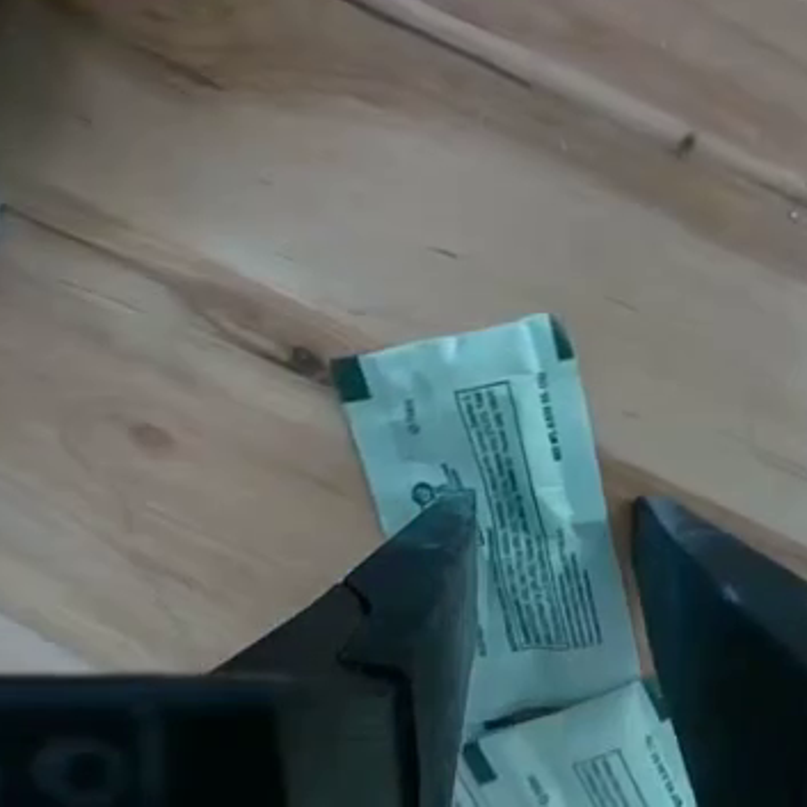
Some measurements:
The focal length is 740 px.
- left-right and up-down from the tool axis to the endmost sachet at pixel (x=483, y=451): 0.5 inches to the left; 0.5 inches up
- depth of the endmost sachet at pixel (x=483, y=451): 4.1 inches
